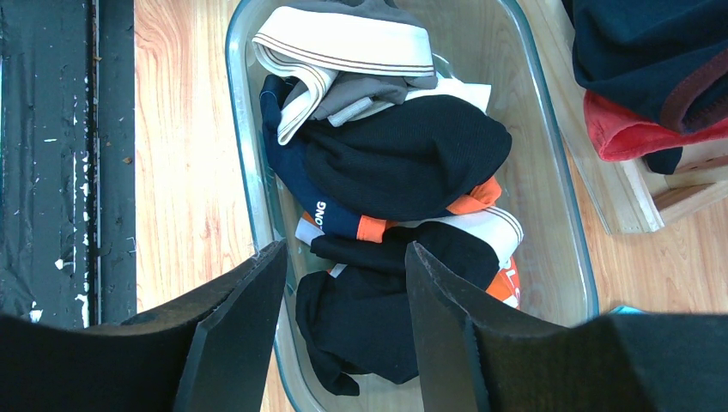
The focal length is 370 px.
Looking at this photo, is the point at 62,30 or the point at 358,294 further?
the point at 62,30

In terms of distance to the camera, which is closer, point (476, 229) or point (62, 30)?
point (476, 229)

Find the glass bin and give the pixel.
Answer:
(240, 172)

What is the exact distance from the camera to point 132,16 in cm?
34.0

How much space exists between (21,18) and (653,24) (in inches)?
20.10

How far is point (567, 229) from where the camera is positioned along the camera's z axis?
0.979ft

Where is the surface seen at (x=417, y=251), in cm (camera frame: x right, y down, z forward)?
(2.0, 1.7, 13.3)

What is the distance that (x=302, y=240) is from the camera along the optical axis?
1.051 ft

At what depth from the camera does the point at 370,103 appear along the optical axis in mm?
271

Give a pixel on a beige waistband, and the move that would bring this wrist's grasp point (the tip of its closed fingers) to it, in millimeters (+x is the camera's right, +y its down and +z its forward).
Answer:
[343,39], offset (-5, -130, 98)

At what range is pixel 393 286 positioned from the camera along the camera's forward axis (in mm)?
260

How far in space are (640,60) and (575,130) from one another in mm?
121

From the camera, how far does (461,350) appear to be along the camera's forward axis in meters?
0.07

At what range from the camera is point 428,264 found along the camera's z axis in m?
0.12

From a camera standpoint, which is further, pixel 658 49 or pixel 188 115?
pixel 188 115

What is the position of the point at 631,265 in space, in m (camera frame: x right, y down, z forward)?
(0.293, 0.067, 0.395)

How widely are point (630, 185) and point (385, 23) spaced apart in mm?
280

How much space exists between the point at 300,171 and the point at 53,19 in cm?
26.6

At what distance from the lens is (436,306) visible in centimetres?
9.2
